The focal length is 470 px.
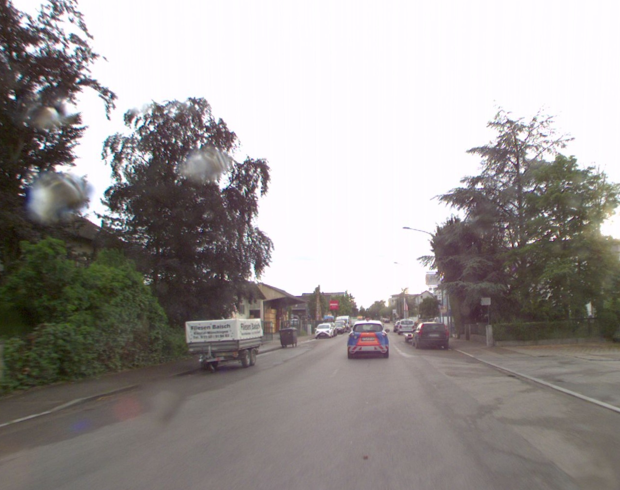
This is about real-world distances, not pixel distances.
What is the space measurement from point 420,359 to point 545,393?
906cm

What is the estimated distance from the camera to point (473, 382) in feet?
35.6

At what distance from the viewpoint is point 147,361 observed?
18203 mm

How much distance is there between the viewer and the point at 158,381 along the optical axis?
14231 millimetres

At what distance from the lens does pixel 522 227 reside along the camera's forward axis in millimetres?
25293

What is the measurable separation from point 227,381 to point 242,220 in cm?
1215

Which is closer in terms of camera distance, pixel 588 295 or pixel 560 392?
pixel 560 392

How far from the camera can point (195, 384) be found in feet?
43.2

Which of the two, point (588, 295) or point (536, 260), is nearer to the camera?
point (588, 295)

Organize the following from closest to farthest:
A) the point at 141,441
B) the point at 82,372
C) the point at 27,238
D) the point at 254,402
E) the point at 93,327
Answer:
the point at 141,441 → the point at 254,402 → the point at 82,372 → the point at 93,327 → the point at 27,238

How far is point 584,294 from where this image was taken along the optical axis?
22.2m

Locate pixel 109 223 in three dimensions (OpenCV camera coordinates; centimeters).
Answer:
(-1229, -110, 3205)

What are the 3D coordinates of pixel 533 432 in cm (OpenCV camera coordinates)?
(303, 248, 578)

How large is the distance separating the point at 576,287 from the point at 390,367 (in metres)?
13.3

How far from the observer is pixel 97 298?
1549 cm

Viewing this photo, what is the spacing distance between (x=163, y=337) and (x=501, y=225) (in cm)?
2066

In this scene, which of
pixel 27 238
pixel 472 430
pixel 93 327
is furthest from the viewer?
pixel 27 238

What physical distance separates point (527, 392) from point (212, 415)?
6.39 m

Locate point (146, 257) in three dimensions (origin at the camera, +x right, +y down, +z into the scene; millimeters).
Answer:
(-8036, 783, 25196)

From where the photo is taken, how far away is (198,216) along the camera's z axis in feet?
77.7

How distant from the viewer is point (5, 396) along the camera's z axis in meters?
11.6

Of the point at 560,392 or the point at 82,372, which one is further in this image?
the point at 82,372

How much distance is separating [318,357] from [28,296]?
10843mm
